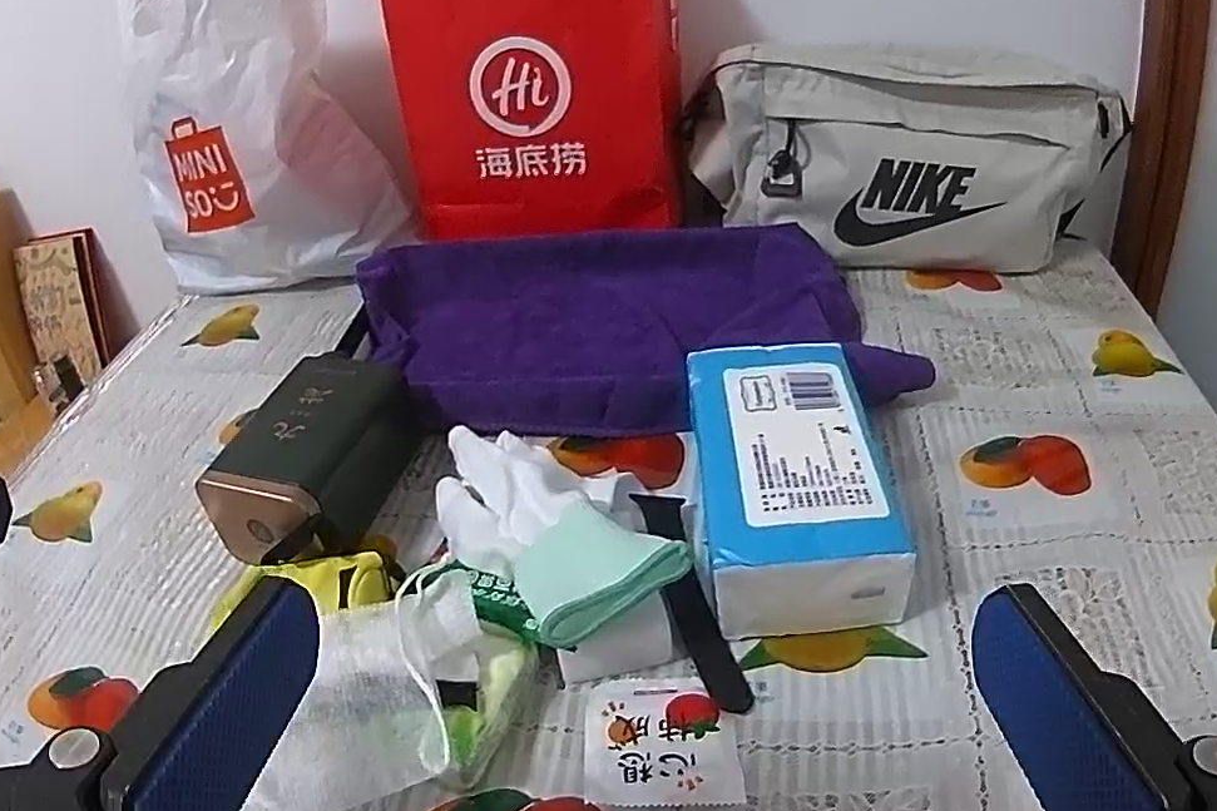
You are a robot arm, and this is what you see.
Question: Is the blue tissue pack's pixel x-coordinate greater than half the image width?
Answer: yes

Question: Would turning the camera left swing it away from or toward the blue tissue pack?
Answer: away from

